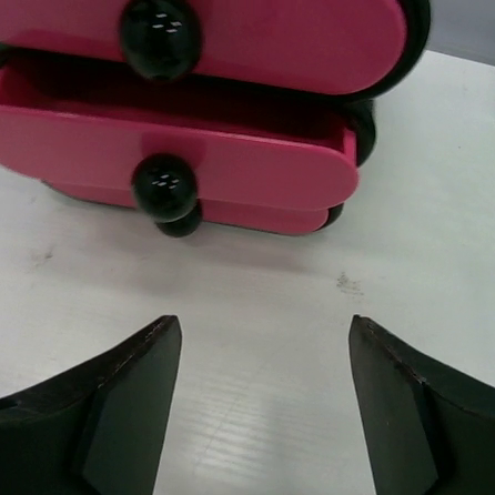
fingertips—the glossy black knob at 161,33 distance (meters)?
About 0.104m from the glossy black knob at 161,33.
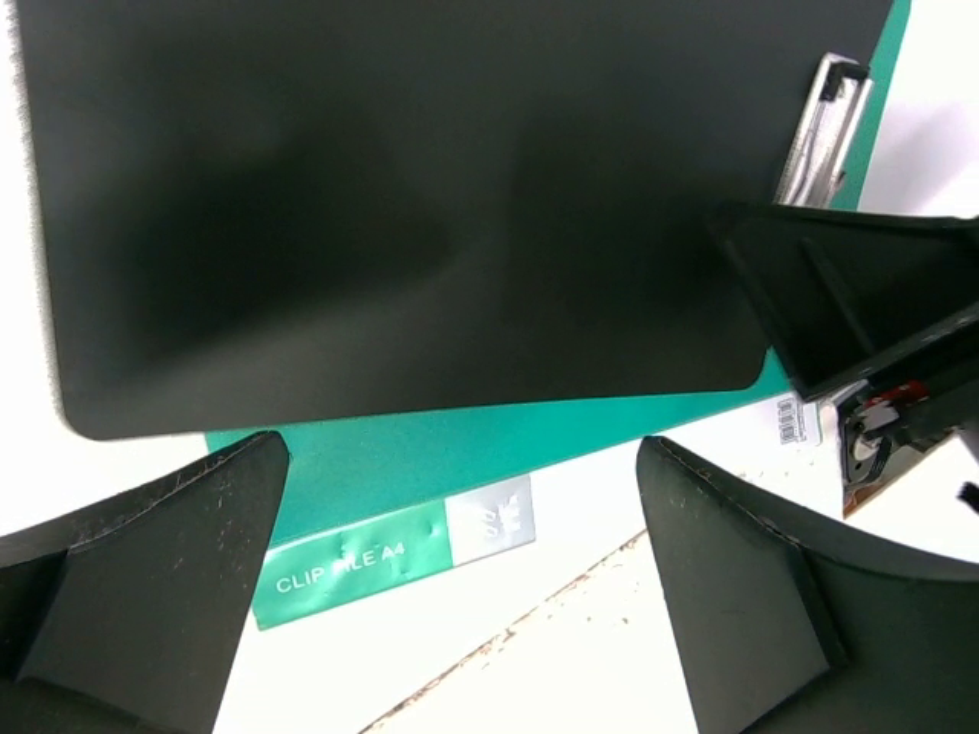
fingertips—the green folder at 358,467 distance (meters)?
About 0.096m from the green folder at 358,467.
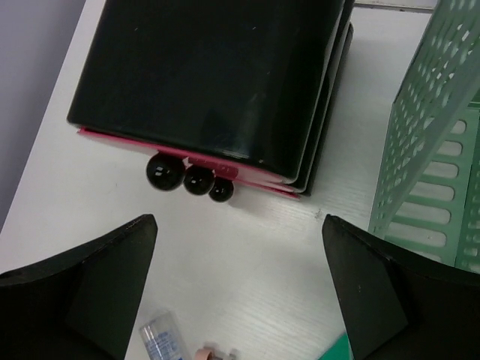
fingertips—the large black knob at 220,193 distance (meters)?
About 0.181m from the large black knob at 220,193.
